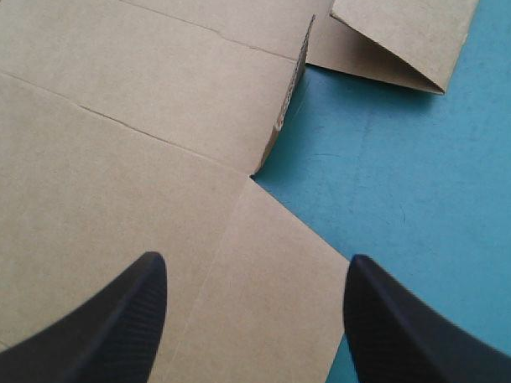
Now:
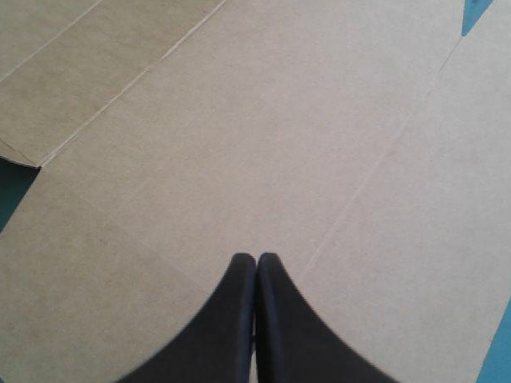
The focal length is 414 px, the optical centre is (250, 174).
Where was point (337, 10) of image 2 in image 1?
[235, 101]
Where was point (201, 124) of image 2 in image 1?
hidden
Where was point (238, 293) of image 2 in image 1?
on the gripper
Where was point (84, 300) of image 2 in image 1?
out of view
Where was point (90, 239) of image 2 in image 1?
out of view
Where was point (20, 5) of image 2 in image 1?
out of view
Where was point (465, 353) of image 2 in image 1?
out of view
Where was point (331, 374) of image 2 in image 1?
on the gripper
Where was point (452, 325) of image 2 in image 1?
out of view
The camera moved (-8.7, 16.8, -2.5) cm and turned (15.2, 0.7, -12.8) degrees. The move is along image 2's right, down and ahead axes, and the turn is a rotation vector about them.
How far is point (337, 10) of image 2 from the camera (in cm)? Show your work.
Match in image 1: (235, 101)
Lens distortion: small
Corrected for the turn = (235, 101) rotated by (-15.2, -0.7, 12.8) degrees = (234, 209)
Shift in y = 209 − 10 = 199 px
Pixels from centre = 209 − 174 = 35 px
Depth = (focal length × move down − pixels from centre × move ahead) ÷ shift = (414 × 16.8 − 35 × (-2.5)) ÷ 199 = (6955.2 − (-87.5)) ÷ 199 = 7042.7 ÷ 199 = 35.4 cm
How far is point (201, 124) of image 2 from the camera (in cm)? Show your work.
Match in image 1: hidden, so can't triangulate
Depth ≈ 30.4 cm
